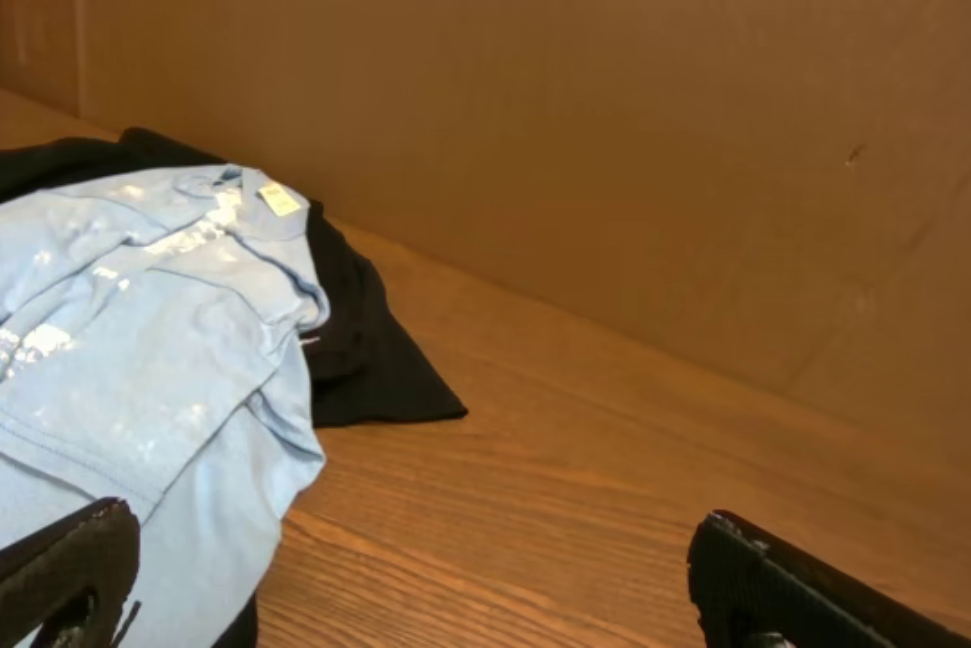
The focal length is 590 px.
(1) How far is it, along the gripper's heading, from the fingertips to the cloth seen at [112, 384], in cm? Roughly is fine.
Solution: About 17 centimetres.
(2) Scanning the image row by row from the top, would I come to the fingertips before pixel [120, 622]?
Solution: Yes.
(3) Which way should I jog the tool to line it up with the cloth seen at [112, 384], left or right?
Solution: Left.
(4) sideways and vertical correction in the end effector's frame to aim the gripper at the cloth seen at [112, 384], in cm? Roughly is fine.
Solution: Left by 15 centimetres, down by 8 centimetres.
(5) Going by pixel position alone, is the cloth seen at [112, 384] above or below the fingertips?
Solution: Above.
